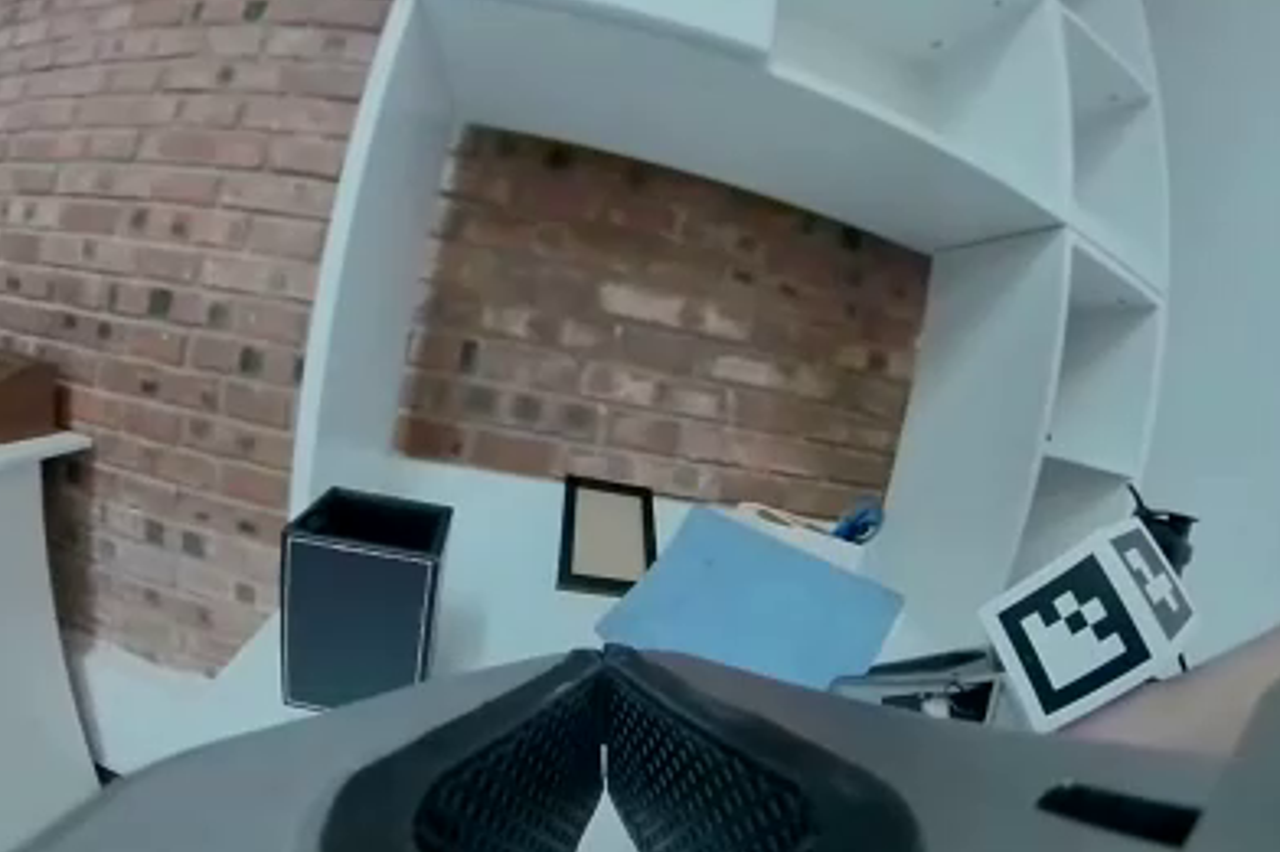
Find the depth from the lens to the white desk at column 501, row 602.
17.0 inches
